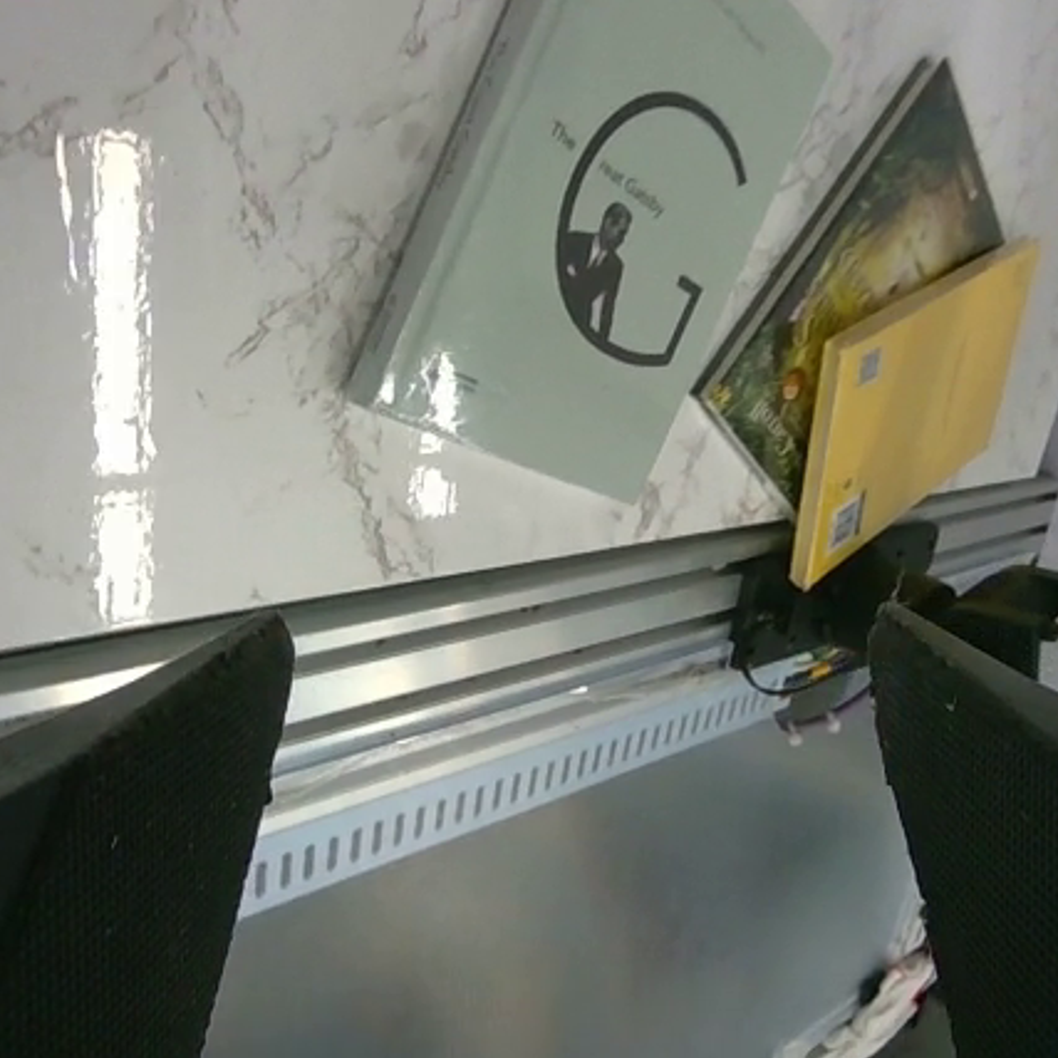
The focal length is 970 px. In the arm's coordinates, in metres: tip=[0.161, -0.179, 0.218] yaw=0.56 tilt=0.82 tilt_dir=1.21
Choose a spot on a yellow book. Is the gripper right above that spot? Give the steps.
Yellow book: pixel (913, 377)
Going straight down, the gripper lands at: (129, 356)
Offset right in the picture ≈ 0.384 m
Offset up in the picture ≈ -0.074 m
Picture right, in the arm's axes = (cos(yaw), sin(yaw)) = (cos(0.56), sin(0.56)) = (0.847, 0.531)
Picture up, in the arm's axes = (-sin(yaw), cos(yaw)) = (-0.531, 0.847)
Move = offset right · picture right + offset up · picture up = 0.384 · (0.847, 0.531) + (-0.074) · (-0.531, 0.847) = (0.365, 0.141) m
Goal = tip + move = (0.161, -0.179) + (0.365, 0.141) = (0.526, -0.038) m
Length of the move = √(0.365² + 0.141²) = 0.391 m
Lined up (within 0.02 m)? 0.391 ≥ 0.02, so no
